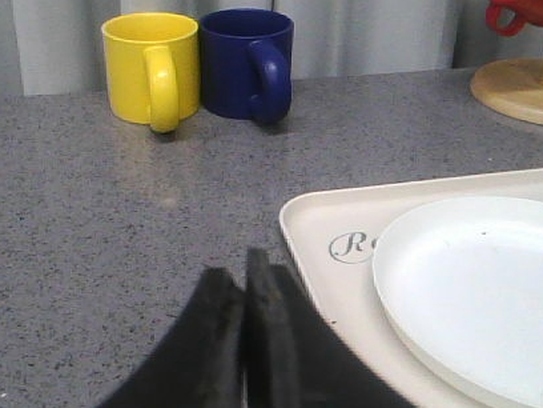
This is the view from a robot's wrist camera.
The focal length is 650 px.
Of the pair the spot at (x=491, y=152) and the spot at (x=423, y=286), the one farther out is the spot at (x=491, y=152).
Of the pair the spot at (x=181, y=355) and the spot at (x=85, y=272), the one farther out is the spot at (x=85, y=272).
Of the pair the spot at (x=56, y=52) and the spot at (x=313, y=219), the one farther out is the spot at (x=56, y=52).
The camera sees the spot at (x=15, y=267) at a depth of 42 cm.
